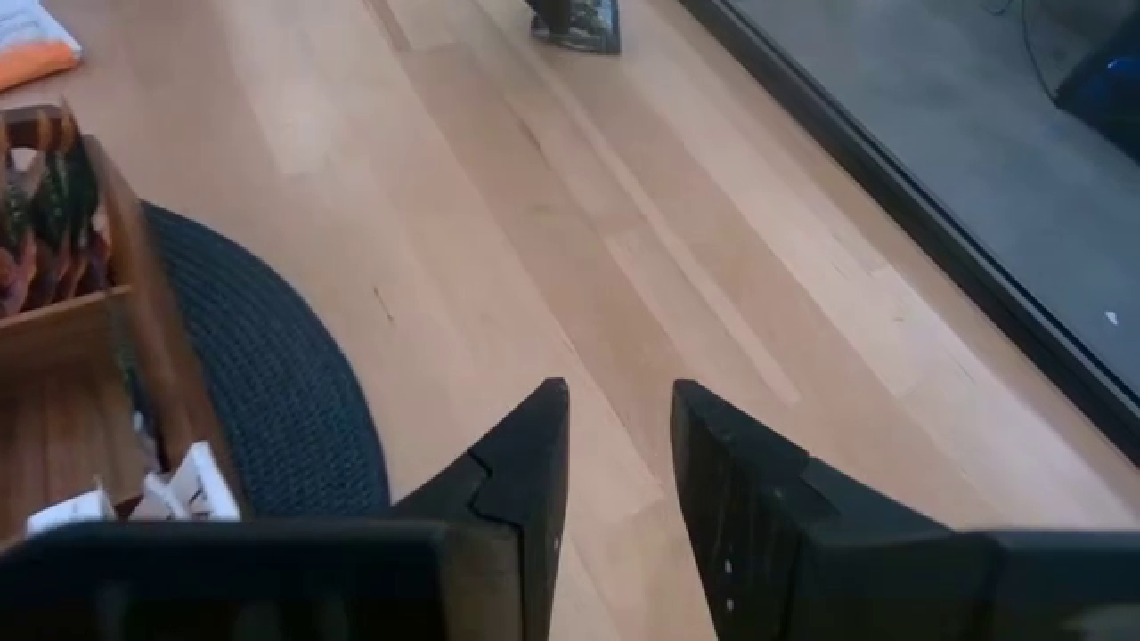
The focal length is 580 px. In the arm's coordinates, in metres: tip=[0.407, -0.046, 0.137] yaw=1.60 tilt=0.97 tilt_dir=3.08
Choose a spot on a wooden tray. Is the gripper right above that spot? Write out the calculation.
Wooden tray: pixel (68, 444)
Going straight down, the gripper lands at: (545, 574)
Offset right in the image ~ -0.181 m
Offset up in the image ~ 0.035 m
Image right, in the arm's axes = (cos(yaw), sin(yaw)) = (cos(1.60), sin(1.60)) = (-0.029, 1.000)
Image up, in the arm's axes = (-sin(yaw), cos(yaw)) = (-1.000, -0.029)
Move = offset right * image right + offset up * image up = -0.181 * (-0.029, 1.000) + 0.035 * (-1.000, -0.029) = (-0.030, -0.182) m
New position = tip + move = (0.407, -0.046) + (-0.030, -0.182) = (0.377, -0.228) m
Distance to move = sqrt((-0.030)**2 + (-0.182)**2) = 0.184 m
Lined up (within 0.02 m)? 0.184 >= 0.02, so no
